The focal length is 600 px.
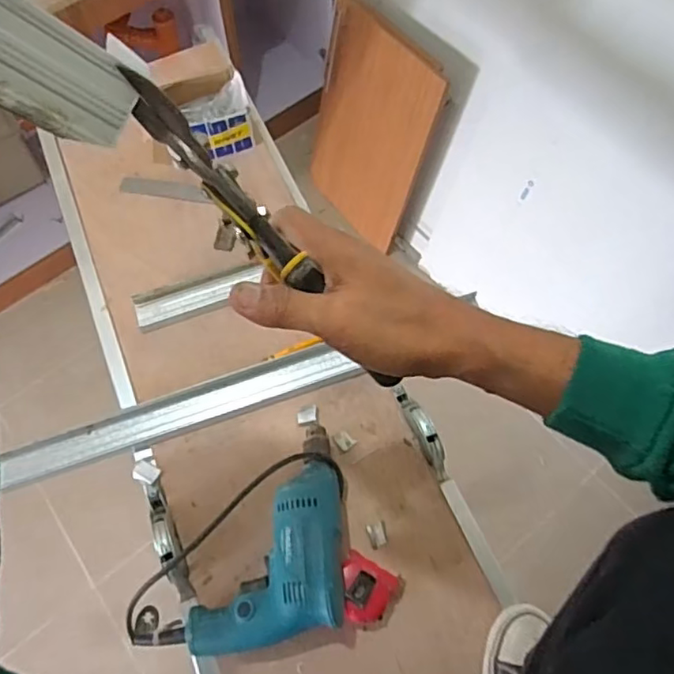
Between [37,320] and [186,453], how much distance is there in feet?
4.111

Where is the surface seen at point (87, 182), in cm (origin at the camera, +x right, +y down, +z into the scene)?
(-38.5, -23.9, 88.0)

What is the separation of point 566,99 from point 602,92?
78 mm

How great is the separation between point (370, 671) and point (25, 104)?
2.055 feet

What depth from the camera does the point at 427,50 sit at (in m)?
1.442

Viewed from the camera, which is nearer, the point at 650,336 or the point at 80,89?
the point at 80,89

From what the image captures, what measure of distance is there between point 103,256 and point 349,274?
616 millimetres

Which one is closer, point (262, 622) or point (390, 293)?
point (390, 293)

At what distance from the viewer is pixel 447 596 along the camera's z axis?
686 millimetres

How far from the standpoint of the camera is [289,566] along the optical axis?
63.1cm

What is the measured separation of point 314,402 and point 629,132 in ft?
3.017

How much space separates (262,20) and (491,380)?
2073 millimetres

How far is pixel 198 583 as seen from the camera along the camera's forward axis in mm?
691

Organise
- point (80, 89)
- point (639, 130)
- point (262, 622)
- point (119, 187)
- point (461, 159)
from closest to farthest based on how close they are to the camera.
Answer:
point (80, 89) → point (262, 622) → point (119, 187) → point (639, 130) → point (461, 159)

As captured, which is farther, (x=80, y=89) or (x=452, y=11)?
(x=452, y=11)

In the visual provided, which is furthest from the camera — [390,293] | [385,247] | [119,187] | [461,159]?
[385,247]

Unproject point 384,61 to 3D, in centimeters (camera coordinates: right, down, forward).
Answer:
(11.6, -68.4, 144.5)

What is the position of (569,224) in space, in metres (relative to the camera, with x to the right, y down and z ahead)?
(0.544, -0.270, 1.439)

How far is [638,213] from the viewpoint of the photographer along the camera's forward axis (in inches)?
51.55

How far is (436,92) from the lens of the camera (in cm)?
140.2

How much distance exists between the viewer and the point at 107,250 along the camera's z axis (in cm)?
84.5

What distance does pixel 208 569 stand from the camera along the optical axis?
2.291 ft

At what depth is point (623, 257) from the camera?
1381 mm
